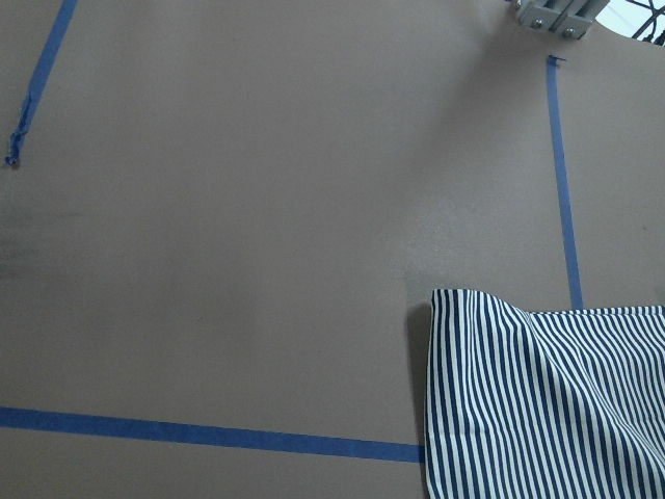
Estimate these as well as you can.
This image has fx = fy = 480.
Estimate the camera's range to the spot at (608,197). I need it in m. Somewhere near 0.394 m.
Estimate the camera's range to the spot at (524,337). I need it in m. Somewhere near 0.324 m.
Estimate the camera's range to the spot at (352,478). I need it in m. Somewhere near 0.280 m.
Estimate the camera's range to the spot at (555,200). I need it in m. Somewhere near 0.382 m.
